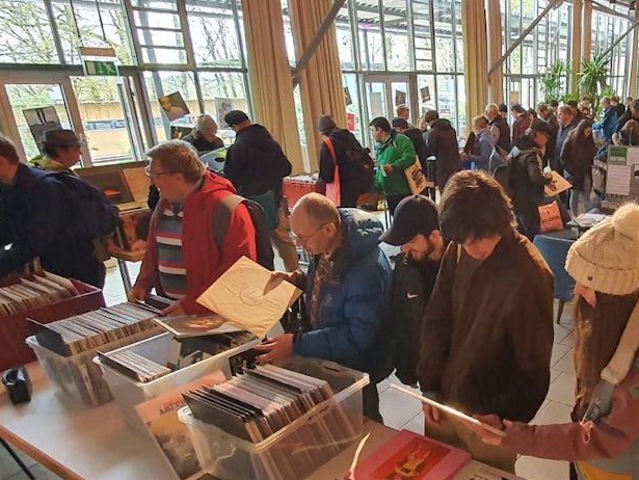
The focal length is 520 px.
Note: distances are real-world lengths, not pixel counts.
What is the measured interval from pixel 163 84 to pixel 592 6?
13.7 m

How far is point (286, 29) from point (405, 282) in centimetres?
668

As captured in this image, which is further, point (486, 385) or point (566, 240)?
point (566, 240)

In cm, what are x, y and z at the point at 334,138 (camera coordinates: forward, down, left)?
(527, -98, -16)

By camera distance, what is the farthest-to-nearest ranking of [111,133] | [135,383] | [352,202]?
[111,133]
[352,202]
[135,383]

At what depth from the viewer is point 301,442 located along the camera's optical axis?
1325 millimetres

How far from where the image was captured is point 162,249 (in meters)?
2.48

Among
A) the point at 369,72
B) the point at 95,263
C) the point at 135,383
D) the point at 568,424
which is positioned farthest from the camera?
the point at 369,72

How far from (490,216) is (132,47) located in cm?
608

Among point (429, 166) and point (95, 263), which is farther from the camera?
point (429, 166)

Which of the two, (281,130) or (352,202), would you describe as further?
(281,130)

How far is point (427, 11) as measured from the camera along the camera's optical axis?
1034cm

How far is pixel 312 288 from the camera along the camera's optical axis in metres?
1.97

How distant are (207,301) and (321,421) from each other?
1.67ft

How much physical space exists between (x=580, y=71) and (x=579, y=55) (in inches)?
21.6

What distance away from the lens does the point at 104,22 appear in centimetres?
627

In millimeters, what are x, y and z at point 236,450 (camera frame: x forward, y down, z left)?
(1284, 528, 206)

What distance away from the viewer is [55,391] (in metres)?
1.92

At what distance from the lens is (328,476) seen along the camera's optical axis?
4.42 ft

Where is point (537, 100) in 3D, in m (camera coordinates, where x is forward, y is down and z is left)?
(14.25, -3.75, -5.94)

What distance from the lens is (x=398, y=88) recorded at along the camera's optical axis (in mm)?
9995

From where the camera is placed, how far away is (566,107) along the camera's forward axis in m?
6.92

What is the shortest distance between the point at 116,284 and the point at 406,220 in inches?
185
